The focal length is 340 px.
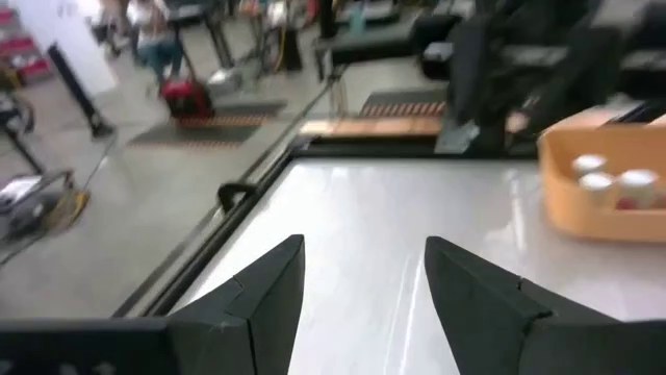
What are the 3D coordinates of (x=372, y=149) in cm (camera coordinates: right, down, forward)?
(6.7, -7.7, 63.1)

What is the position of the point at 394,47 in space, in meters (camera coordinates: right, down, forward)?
(0.143, -0.349, 0.817)

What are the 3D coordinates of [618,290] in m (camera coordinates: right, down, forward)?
(0.278, 0.097, 0.327)

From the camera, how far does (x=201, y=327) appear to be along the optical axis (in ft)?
0.138

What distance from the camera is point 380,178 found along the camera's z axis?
0.567m

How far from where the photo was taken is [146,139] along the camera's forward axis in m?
3.424

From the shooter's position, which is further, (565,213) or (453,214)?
(453,214)

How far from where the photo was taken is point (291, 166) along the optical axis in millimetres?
660

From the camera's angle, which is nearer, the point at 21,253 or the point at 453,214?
the point at 453,214

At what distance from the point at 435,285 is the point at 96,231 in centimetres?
261.9

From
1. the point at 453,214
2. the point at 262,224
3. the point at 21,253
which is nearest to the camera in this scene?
the point at 453,214

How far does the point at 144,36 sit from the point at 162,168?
171.9 centimetres

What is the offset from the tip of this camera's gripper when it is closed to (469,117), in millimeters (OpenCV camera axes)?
(84, -71, 126)

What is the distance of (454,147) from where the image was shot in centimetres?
56.6

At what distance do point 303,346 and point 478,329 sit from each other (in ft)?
1.000

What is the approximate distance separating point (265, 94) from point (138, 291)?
9.046 ft

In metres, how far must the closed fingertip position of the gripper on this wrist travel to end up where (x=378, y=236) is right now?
0.350

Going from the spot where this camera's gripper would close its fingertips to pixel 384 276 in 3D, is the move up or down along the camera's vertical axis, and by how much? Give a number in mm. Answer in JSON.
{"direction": "down", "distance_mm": 82}

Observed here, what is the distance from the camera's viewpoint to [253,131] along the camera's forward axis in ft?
10.066

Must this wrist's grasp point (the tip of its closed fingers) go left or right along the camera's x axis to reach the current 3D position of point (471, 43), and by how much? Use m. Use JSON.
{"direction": "right", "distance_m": 0.088}

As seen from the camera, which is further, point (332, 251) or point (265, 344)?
point (332, 251)

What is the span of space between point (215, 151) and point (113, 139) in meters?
1.536

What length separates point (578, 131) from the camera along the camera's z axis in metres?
0.422

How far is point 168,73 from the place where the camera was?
3764mm

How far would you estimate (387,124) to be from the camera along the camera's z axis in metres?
0.701

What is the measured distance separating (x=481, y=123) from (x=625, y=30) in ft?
1.141

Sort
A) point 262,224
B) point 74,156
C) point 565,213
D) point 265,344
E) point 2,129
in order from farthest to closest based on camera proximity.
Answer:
point 74,156
point 2,129
point 262,224
point 565,213
point 265,344
